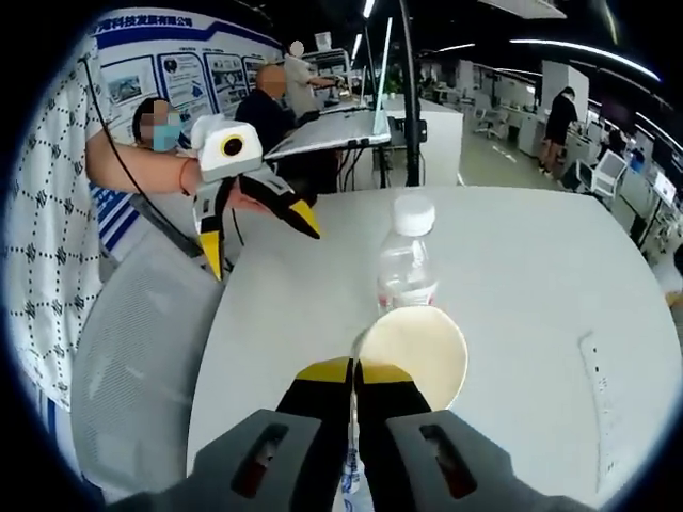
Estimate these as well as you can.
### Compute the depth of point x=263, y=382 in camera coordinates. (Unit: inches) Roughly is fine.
9

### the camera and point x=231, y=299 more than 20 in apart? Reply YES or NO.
NO.

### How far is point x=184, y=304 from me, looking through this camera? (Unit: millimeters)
306

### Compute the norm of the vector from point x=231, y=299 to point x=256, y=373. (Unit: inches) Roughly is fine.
6

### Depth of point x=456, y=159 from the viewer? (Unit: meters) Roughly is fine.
1.68

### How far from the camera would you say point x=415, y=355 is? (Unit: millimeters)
108

